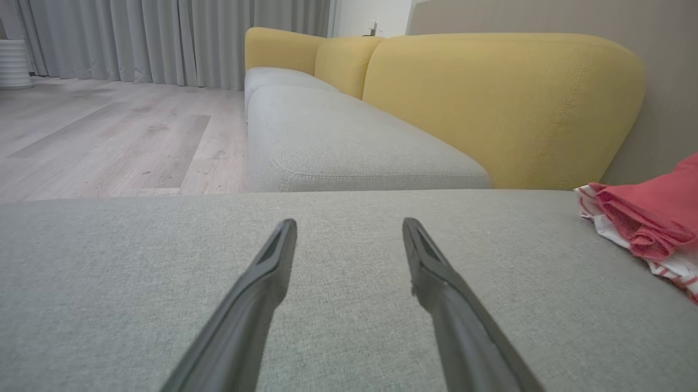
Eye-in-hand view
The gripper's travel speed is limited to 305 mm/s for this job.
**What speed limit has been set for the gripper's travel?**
305 mm/s

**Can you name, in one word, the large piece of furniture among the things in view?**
Sofa

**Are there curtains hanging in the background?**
Yes, grey curtains.

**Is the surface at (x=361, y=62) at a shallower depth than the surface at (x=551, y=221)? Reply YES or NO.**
NO

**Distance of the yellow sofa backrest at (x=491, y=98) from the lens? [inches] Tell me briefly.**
Around 27.7 inches.

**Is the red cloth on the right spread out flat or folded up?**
The red cloth is folded up.

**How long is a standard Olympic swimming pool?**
A standard Olympic swimming pool is 50 metres long.

